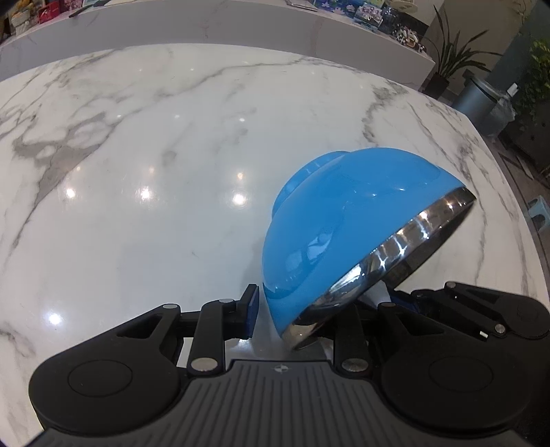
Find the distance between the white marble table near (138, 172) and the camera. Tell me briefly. About 19.8 cm.
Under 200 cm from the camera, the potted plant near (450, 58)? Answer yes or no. Yes.
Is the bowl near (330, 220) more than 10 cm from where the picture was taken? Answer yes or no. No.
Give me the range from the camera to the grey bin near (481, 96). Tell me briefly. I'd estimate 111.9 cm.
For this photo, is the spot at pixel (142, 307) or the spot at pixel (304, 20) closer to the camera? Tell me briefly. I'd say the spot at pixel (142, 307).
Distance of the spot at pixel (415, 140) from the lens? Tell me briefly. I'd estimate 33.0 cm.
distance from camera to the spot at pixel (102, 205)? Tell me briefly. Approximately 17.6 cm.
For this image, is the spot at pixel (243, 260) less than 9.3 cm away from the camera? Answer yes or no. No.
